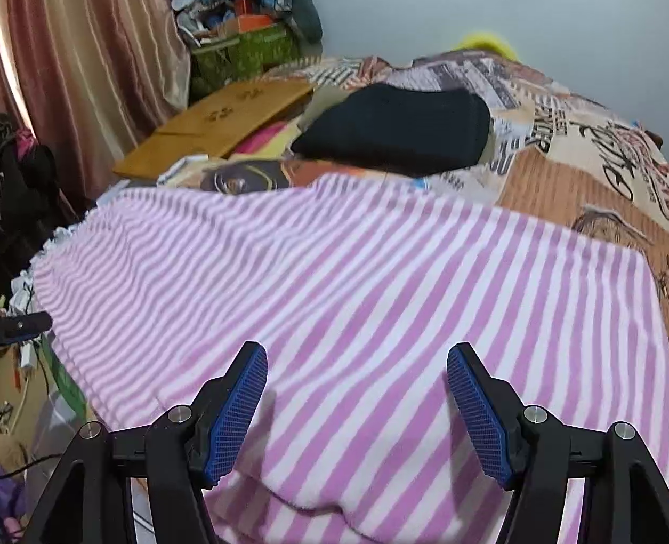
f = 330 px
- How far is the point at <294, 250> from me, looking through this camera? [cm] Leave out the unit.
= 23.1
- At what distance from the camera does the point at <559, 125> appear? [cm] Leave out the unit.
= 47.0
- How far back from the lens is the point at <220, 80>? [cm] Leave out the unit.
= 145.6
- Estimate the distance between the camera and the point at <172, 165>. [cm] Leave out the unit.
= 60.3
